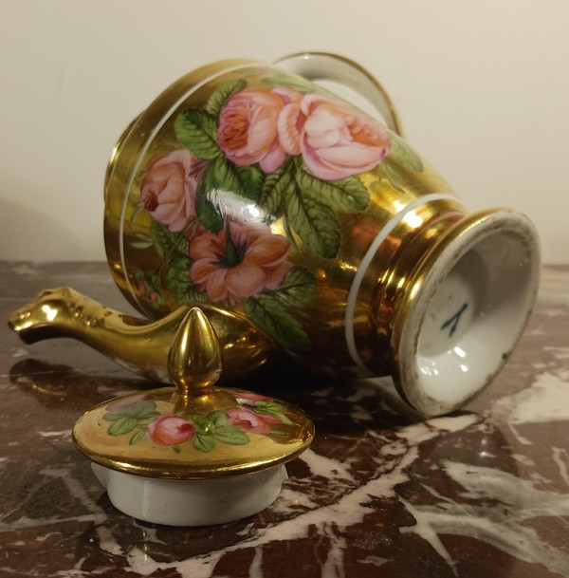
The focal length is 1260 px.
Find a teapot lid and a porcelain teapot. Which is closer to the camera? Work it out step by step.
Teapot lid: at (192, 419), depth ≈ 39.8 cm
Porcelain teapot: at (307, 235), depth ≈ 46.4 cm
Comparison: 39.8 < 46.4
Answer: teapot lid
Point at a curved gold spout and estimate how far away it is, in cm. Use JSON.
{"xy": [137, 332], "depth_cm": 50.1}
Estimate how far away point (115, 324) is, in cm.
51.9
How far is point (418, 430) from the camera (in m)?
0.480
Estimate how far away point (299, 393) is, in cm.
51.6
